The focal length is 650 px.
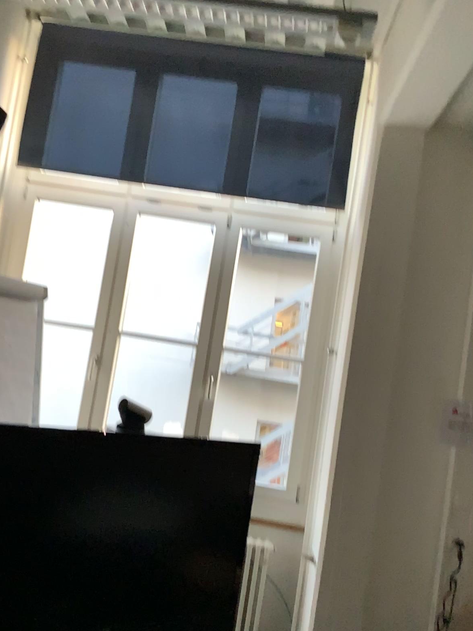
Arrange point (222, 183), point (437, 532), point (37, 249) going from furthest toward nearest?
point (37, 249) → point (222, 183) → point (437, 532)

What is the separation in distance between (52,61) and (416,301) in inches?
103

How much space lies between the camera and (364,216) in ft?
10.8

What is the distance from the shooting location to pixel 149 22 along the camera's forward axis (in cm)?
243

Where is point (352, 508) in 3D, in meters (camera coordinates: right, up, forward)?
(0.55, -0.91, 3.08)

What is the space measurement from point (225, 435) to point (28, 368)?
1321mm

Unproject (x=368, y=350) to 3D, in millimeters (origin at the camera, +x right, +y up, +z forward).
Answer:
(637, -168, 3155)

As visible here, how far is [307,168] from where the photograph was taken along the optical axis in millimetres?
3593

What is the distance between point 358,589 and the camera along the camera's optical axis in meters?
3.04

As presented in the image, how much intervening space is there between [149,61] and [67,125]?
24.5 inches

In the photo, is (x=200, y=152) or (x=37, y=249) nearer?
(x=200, y=152)

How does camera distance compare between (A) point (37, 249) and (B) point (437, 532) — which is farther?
(A) point (37, 249)

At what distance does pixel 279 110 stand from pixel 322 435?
1870mm

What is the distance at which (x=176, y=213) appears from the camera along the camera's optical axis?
377cm

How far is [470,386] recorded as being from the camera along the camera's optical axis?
3.11 metres

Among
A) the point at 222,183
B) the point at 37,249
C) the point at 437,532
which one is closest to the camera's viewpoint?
the point at 437,532

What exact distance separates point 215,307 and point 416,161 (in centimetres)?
134

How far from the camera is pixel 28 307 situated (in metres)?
2.83

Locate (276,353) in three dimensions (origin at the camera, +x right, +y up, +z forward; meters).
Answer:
(0.23, -0.22, 3.73)

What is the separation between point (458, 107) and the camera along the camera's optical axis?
294 cm

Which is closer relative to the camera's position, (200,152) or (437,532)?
(437,532)

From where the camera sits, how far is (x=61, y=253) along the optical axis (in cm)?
450

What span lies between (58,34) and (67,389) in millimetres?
2102
